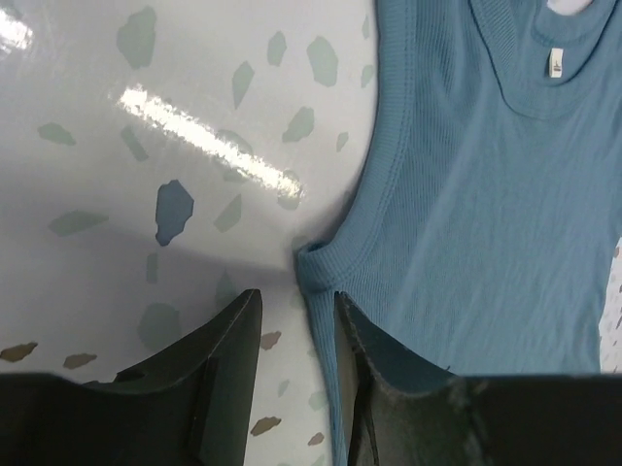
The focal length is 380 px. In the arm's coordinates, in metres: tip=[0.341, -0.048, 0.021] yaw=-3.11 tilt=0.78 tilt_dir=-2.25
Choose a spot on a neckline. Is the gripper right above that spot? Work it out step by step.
Neckline: at (542, 97)
Spot straight below the gripper: (280, 287)
Offset right in the image ~ 0.188 m
Offset up in the image ~ 0.084 m
Image right, in the arm's axes = (cos(yaw), sin(yaw)) = (cos(-3.11), sin(-3.11)) = (-1.000, -0.032)
Image up, in the arm's axes = (-sin(yaw), cos(yaw)) = (0.032, -1.000)
Move = offset right * image right + offset up * image up = 0.188 * (-1.000, -0.032) + 0.084 * (0.032, -1.000) = (-0.185, -0.090) m
Goal = tip + move = (0.341, -0.048) + (-0.185, -0.090) = (0.156, -0.138) m
Distance to move = sqrt((-0.185)**2 + (-0.090)**2) = 0.206 m
Lined up (within 0.02 m)? 0.206 >= 0.02, so no
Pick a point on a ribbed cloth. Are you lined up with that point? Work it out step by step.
Ribbed cloth: at (471, 248)
Spot straight below the gripper: (280, 287)
Offset right in the image ~ 0.141 m
Offset up in the image ~ -0.008 m (measured in the arm's xy plane; from this camera angle, the point appears above the landing spot)
Image right, in the arm's axes = (cos(yaw), sin(yaw)) = (cos(-3.11), sin(-3.11)) = (-1.000, -0.032)
Image up, in the arm's axes = (-sin(yaw), cos(yaw)) = (0.032, -1.000)
Move = offset right * image right + offset up * image up = 0.141 * (-1.000, -0.032) + (-0.008) * (0.032, -1.000) = (-0.141, 0.003) m
Goal = tip + move = (0.341, -0.048) + (-0.141, 0.003) = (0.200, -0.045) m
Distance to move = sqrt((-0.141)**2 + 0.003**2) = 0.141 m
Lined up (within 0.02 m)? 0.141 >= 0.02, so no
